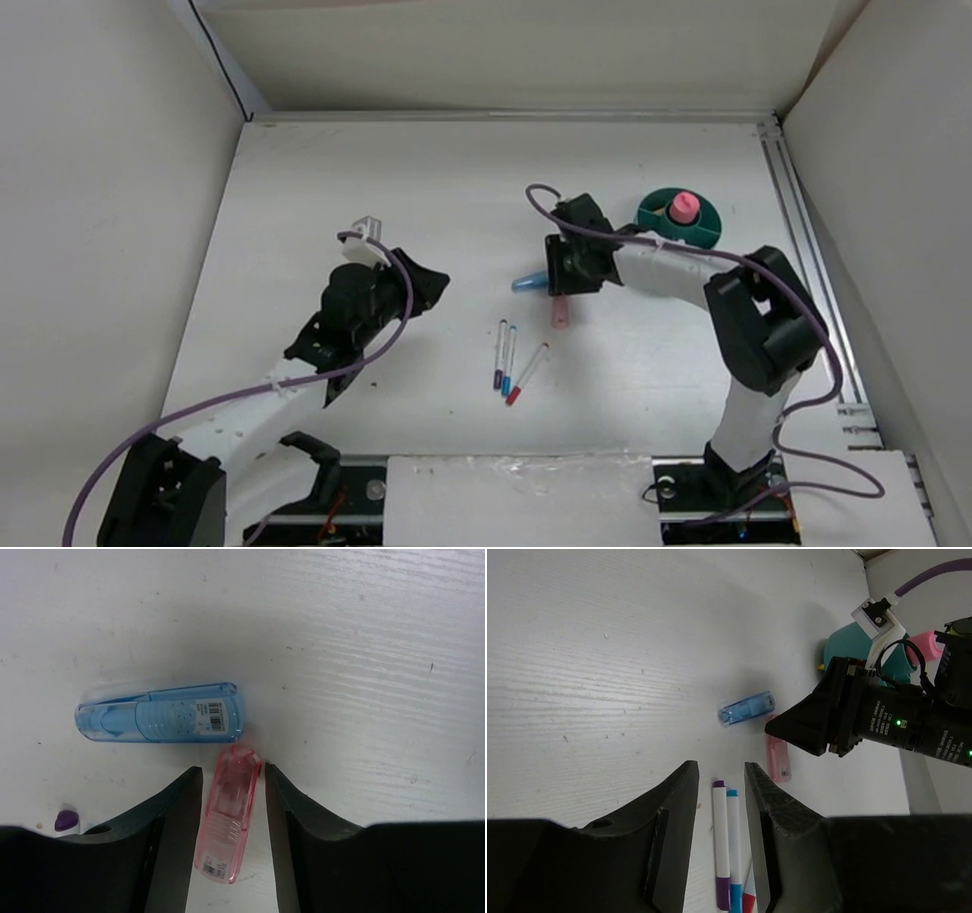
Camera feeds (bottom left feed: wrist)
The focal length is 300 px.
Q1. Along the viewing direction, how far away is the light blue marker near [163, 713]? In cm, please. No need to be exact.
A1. 13cm

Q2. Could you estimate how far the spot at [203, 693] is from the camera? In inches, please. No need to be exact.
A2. 5in

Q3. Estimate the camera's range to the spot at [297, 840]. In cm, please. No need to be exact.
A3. 6cm

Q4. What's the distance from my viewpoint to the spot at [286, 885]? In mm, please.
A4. 77mm

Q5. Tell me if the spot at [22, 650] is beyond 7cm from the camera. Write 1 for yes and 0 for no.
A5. 1

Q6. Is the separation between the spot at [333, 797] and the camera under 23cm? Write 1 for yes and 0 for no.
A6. 1

